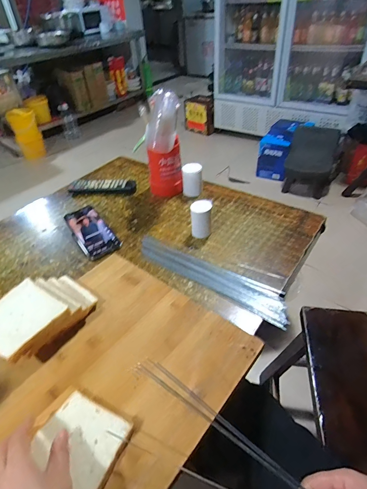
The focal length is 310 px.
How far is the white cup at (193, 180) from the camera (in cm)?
82.2
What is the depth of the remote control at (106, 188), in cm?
84.9
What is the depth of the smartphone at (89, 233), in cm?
70.9
